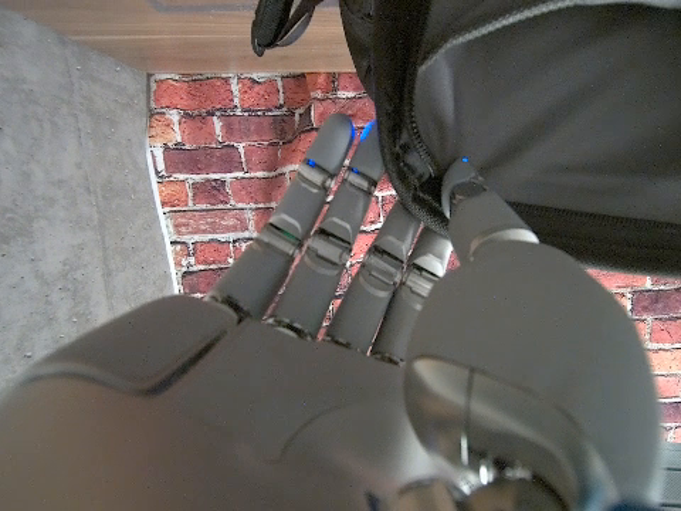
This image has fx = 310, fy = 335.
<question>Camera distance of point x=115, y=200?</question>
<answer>Approx. 71 centimetres.</answer>
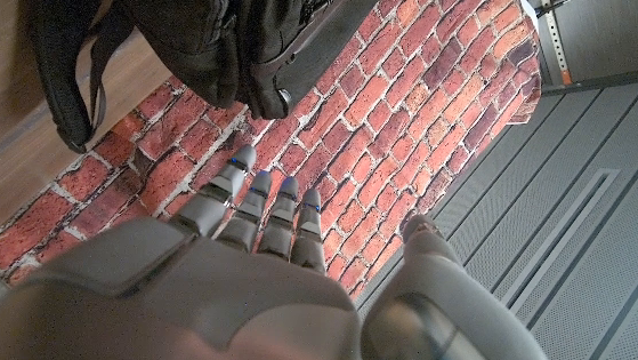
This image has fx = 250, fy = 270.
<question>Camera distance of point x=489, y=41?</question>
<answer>Approx. 97 centimetres.</answer>
